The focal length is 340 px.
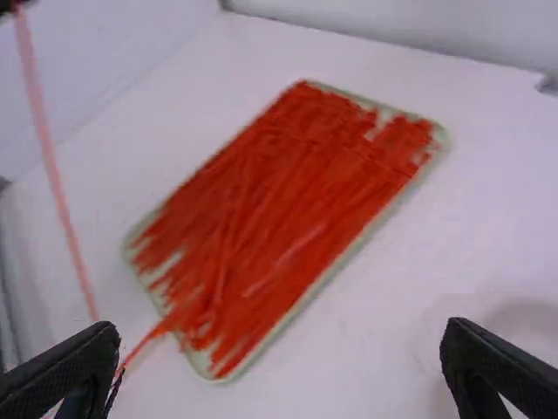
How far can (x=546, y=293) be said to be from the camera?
0.886 ft

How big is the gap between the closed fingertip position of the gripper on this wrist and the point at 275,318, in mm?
245

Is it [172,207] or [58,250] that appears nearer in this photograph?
[172,207]

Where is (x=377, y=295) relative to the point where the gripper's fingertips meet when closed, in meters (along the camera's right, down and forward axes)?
(0.089, 0.041, 0.222)

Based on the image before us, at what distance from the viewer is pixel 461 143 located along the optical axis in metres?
0.377

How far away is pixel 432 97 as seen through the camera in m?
0.431

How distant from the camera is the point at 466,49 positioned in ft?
1.522

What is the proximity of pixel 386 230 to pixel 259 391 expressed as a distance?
0.196 metres

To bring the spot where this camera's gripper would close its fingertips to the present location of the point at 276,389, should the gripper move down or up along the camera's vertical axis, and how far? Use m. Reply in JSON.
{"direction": "down", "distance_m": 0.121}

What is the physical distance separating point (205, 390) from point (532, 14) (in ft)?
1.740

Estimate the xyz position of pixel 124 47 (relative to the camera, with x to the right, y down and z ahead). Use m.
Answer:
(-0.330, -0.351, 0.718)

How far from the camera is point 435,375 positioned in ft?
0.872

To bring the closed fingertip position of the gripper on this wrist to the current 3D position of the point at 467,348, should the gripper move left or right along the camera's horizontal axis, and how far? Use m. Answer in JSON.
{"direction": "right", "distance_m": 0.045}

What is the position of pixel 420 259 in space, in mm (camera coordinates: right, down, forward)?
(132, 43, 321)

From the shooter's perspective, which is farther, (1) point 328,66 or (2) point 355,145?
(1) point 328,66

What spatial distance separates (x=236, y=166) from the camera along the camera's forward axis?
0.469 metres

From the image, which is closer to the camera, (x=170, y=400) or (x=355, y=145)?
(x=170, y=400)

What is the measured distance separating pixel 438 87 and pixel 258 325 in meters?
0.368

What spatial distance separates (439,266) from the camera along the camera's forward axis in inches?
12.27

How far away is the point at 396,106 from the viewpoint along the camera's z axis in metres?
0.434

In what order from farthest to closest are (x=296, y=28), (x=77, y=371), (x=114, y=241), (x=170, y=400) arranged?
(x=296, y=28) → (x=114, y=241) → (x=170, y=400) → (x=77, y=371)

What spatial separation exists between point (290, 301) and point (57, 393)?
275mm

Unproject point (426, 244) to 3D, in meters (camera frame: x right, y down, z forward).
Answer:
(0.141, 0.030, 0.327)

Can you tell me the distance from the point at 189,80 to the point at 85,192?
0.291m

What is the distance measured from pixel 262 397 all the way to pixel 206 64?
62.4cm

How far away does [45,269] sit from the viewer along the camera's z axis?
1.646ft

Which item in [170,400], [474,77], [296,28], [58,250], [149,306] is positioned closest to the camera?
[170,400]
